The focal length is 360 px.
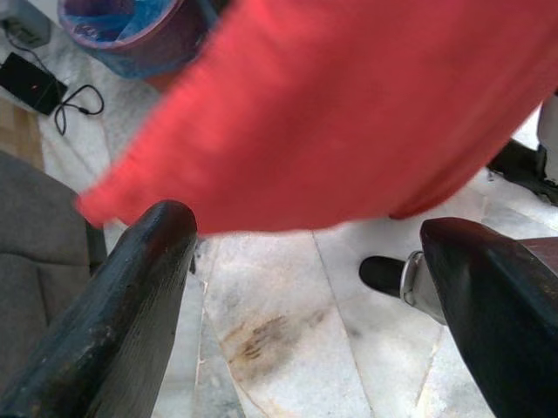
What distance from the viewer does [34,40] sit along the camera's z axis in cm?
96.9

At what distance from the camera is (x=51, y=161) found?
917 millimetres

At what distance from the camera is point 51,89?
3.018ft

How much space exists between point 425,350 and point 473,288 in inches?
25.81

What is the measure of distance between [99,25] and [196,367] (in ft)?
2.312

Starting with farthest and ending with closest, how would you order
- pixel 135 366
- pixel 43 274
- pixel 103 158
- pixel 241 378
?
pixel 103 158 → pixel 241 378 → pixel 43 274 → pixel 135 366

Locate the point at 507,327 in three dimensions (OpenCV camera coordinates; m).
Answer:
(0.041, 0.022, 0.065)

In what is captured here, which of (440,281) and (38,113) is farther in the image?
(38,113)

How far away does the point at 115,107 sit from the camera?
90.2 centimetres

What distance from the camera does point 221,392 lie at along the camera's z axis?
71.1 centimetres

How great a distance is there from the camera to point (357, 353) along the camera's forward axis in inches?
26.34

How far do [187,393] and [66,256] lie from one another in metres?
0.364

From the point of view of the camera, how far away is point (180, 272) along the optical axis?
0.088 meters

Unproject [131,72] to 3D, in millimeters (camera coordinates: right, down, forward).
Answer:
(-291, -264, 682)

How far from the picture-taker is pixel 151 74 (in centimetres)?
69.9

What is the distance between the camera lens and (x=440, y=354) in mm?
639

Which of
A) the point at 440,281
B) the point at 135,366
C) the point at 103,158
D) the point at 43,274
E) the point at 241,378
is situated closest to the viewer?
the point at 135,366

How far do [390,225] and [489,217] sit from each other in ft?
0.588

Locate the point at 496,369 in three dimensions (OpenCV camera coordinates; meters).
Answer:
(0.042, 0.031, 0.069)

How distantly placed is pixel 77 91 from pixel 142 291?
106.5 cm

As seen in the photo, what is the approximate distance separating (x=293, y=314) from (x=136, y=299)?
67.6 centimetres

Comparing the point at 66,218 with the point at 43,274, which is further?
the point at 66,218

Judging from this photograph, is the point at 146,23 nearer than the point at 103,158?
Yes
